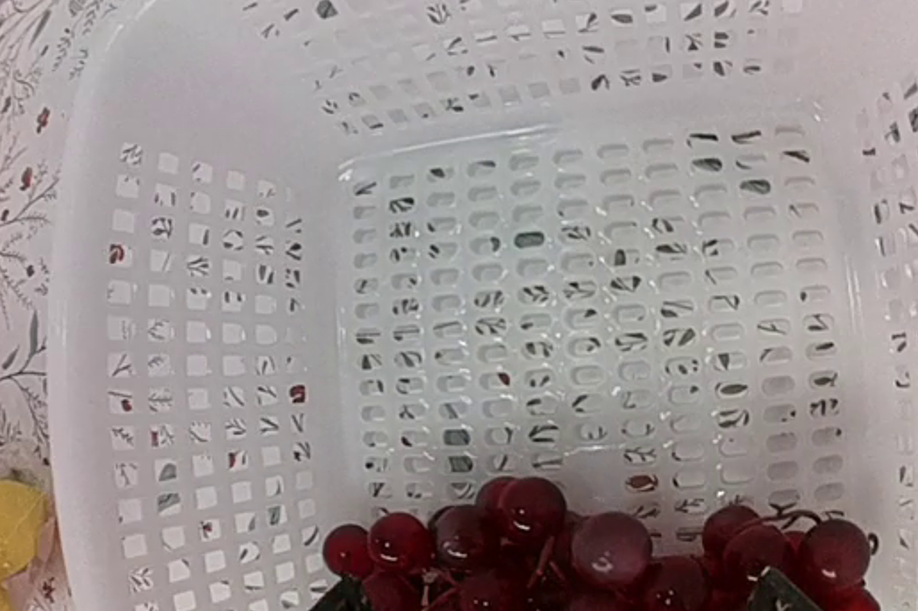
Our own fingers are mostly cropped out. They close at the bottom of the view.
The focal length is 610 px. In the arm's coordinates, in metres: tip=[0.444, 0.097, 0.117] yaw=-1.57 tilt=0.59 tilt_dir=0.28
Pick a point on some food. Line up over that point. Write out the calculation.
Food: at (524, 597)
Where the gripper would land: (603, 510)
Error right in the image ~ -0.023 m
Error up in the image ~ -0.028 m
Image right, in the arm's axes = (cos(yaw), sin(yaw)) = (cos(-1.57), sin(-1.57)) = (0.001, -1.000)
Image up, in the arm's axes = (-sin(yaw), cos(yaw)) = (1.000, 0.001)
Move = error right * image right + error up * image up = -0.023 * (0.001, -1.000) + (-0.028) * (1.000, 0.001) = (-0.028, 0.023) m
Target = tip + move = (0.444, 0.097) + (-0.028, 0.023) = (0.416, 0.120) m
Length of the move = sqrt((-0.028)**2 + 0.023**2) = 0.036 m
Already lined up (within 0.02 m)? 0.036 >= 0.02, so no
